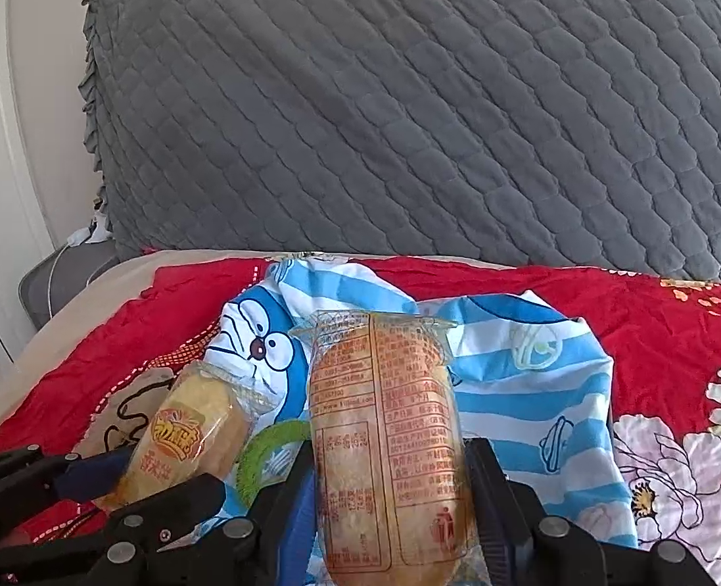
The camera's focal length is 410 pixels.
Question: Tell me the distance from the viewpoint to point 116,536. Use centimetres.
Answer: 9.1 cm

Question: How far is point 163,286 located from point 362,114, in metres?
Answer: 0.347 m

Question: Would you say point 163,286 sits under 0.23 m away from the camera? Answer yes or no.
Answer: no

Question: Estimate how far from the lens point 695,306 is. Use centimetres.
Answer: 31.4 cm

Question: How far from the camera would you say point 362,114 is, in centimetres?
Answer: 50.1 cm

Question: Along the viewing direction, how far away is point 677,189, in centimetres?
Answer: 39.8 cm

